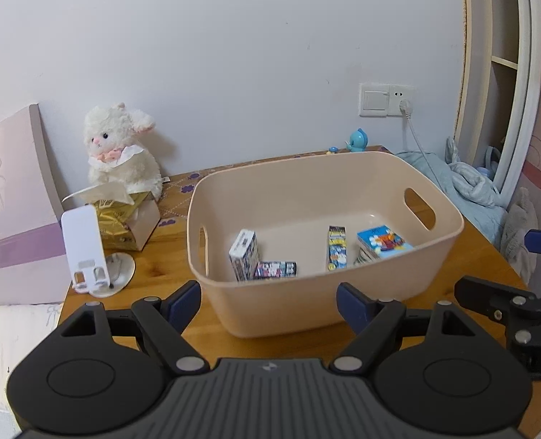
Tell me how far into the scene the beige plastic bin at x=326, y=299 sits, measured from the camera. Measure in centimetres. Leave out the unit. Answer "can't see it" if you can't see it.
22.7
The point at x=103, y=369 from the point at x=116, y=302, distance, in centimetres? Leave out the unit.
34.1
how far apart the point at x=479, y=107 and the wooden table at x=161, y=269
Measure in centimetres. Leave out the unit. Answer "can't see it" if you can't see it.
101.5
